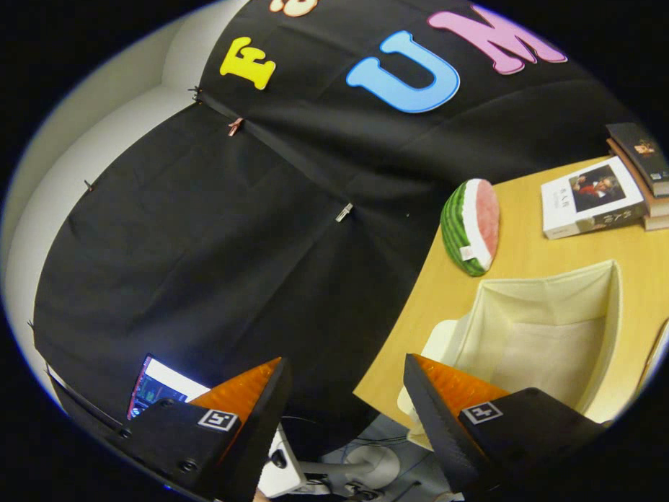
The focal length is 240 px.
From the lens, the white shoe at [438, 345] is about 45.9 centimetres away.
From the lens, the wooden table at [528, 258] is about 38.4 centimetres away.
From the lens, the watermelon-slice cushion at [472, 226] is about 45.6 centimetres away.
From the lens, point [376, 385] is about 51.5 centimetres away.
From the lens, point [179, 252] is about 80.2 centimetres away.
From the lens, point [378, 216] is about 103.9 centimetres away.
